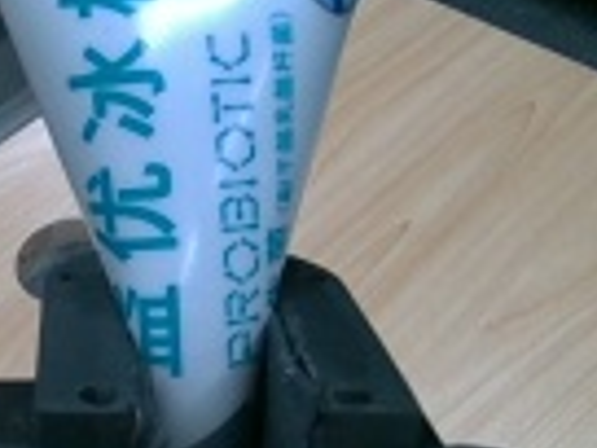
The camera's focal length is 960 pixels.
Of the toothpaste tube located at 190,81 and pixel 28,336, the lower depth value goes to the toothpaste tube located at 190,81.
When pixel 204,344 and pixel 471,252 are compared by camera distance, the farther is pixel 471,252.
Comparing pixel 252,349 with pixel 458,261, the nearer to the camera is pixel 252,349.
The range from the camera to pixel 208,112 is 0.077m.
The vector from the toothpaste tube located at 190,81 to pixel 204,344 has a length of 0.025m.
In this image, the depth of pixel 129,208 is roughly 0.080m.
